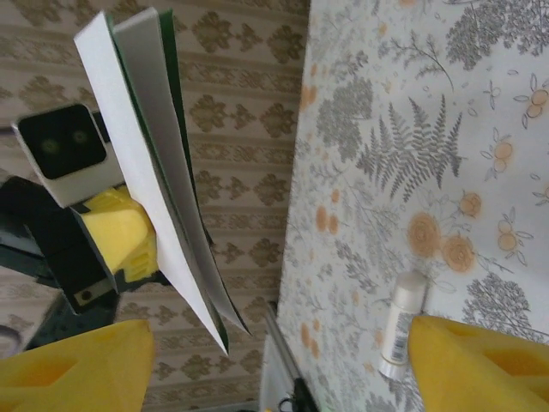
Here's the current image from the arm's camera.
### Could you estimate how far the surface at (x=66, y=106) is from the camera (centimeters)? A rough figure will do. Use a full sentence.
From the viewpoint of this photo, the surface at (x=66, y=106) is 21 centimeters away.

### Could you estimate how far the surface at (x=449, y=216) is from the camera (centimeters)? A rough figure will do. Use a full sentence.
From the viewpoint of this photo, the surface at (x=449, y=216) is 27 centimeters away.

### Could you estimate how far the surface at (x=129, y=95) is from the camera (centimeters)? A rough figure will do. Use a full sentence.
From the viewpoint of this photo, the surface at (x=129, y=95) is 10 centimeters away.

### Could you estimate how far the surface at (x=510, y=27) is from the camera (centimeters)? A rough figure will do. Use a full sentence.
From the viewpoint of this photo, the surface at (x=510, y=27) is 22 centimeters away.

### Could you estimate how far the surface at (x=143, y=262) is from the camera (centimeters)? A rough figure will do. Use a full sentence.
From the viewpoint of this photo, the surface at (x=143, y=262) is 18 centimeters away.

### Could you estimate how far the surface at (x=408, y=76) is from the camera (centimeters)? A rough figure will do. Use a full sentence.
From the viewpoint of this photo, the surface at (x=408, y=76) is 32 centimeters away.

